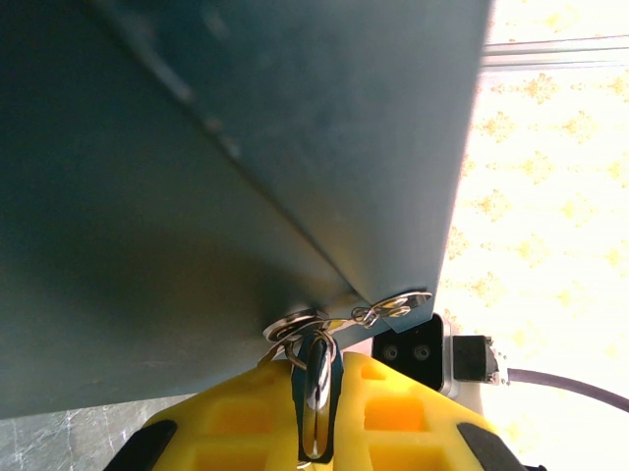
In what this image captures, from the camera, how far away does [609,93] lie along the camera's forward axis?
2.073 ft

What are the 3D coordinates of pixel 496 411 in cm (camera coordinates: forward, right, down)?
(59.9, 29.3, 27.5)

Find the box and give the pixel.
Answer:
(247, 147)

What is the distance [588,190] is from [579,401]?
0.329 m

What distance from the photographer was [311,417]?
0.066 meters

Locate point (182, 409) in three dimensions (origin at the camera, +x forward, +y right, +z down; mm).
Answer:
(67, -22, 30)

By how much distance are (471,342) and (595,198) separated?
1.868ft

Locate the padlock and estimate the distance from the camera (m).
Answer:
(336, 393), 0.073 m

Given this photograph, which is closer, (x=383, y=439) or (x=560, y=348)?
(x=383, y=439)

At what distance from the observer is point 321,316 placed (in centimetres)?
8.8

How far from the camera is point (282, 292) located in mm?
72

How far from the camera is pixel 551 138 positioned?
0.647 m

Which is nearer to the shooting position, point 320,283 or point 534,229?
point 320,283

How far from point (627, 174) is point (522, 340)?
311mm

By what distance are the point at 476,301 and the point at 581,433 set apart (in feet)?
0.769

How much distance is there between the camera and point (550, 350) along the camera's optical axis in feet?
1.952

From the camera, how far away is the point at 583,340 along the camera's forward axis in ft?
1.921

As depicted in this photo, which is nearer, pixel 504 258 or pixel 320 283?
pixel 320 283

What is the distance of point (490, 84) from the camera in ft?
2.264
